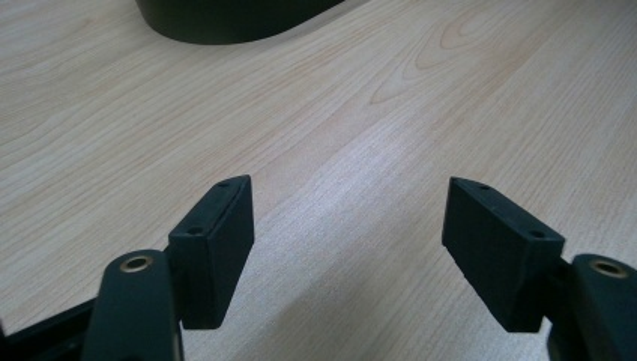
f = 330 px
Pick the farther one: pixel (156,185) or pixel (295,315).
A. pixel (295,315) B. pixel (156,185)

B.

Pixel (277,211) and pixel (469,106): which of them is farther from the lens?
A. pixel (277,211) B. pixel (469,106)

B.

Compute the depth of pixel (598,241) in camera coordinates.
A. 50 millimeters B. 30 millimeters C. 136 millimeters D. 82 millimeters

C.

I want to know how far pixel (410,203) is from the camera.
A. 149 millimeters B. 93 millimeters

A.

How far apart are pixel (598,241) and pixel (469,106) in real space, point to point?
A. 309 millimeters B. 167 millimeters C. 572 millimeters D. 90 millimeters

D.

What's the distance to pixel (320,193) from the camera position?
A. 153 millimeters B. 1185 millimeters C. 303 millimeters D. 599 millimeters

A.

